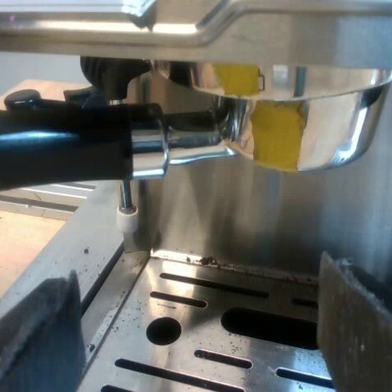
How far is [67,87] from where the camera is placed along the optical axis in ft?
2.127

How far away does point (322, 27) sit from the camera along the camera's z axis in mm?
111

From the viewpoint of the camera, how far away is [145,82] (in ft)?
0.829

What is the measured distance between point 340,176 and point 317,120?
0.309 ft

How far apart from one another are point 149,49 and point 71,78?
1.882 ft

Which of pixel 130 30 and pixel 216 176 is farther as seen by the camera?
pixel 216 176

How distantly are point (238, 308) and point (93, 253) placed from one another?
11.0 cm

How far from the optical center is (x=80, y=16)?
12.5 cm

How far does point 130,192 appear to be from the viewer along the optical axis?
0.971 ft

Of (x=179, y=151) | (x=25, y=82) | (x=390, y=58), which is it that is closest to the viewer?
(x=390, y=58)

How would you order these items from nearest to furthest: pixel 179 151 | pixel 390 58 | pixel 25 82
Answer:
pixel 390 58, pixel 179 151, pixel 25 82

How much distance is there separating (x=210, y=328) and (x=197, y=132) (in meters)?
0.112

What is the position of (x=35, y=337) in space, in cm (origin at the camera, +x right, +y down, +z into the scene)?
(-2.8, 2.5, 8.8)

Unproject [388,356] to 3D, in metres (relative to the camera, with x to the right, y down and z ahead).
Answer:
(0.033, 0.028, 0.086)

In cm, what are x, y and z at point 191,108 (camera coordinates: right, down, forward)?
(-0.2, -4.4, 25.3)

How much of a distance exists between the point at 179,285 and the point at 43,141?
13.6cm

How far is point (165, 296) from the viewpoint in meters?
0.291

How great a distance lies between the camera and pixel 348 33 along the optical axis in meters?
0.111

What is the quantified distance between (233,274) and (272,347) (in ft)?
0.184

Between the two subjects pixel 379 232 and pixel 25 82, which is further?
pixel 25 82

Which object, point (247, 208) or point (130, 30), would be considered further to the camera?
point (247, 208)

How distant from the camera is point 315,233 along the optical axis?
0.923ft

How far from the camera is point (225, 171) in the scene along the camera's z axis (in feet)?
0.895
